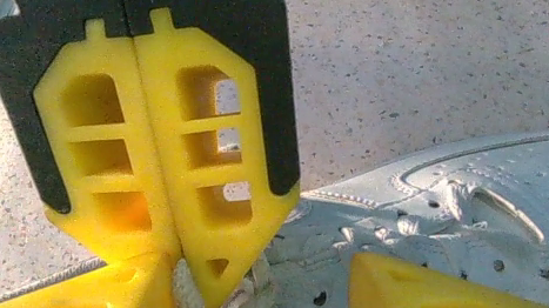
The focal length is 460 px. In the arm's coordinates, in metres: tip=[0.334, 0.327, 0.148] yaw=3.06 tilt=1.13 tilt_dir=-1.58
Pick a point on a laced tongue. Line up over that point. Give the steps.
Laced tongue: at (249, 306)
Spot straight below the gripper: (260, 276)
Error right in the image ≈ -0.007 m
Error up in the image ≈ 0.001 m
Image right, in the arm's axes = (cos(yaw), sin(yaw)) = (cos(3.06), sin(3.06)) = (-0.997, 0.082)
Image up, in the arm's axes = (-sin(yaw), cos(yaw)) = (-0.082, -0.997)
Move = error right × image right + error up × image up = -0.007 × (-0.997, 0.082) + 0.001 × (-0.082, -0.997) = (0.007, -0.002) m
Target = tip + move = (0.334, 0.327) + (0.007, -0.002) = (0.341, 0.325) m
Distance to move = √(0.007² + (-0.002)²) = 0.007 m
Lined up to begin with (within 0.02 m)? 0.007 < 0.02, so yes
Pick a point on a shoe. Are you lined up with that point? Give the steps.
Shoe: at (519, 215)
Spot straight below the gripper: (260, 276)
Error right in the image ≈ 0.080 m
Error up in the image ≈ 0.037 m
Image right, in the arm's axes = (cos(yaw), sin(yaw)) = (cos(3.06), sin(3.06)) = (-0.997, 0.082)
Image up, in the arm's axes = (-sin(yaw), cos(yaw)) = (-0.082, -0.997)
Move = error right × image right + error up × image up = 0.080 × (-0.997, 0.082) + 0.037 × (-0.082, -0.997) = (-0.083, -0.030) m
Target = tip + move = (0.334, 0.327) + (-0.083, -0.030) = (0.251, 0.297) m
Distance to move = √((-0.083)² + (-0.030)²) = 0.088 m
Lined up (within 0.02 m)? 0.088 ≥ 0.02, so no
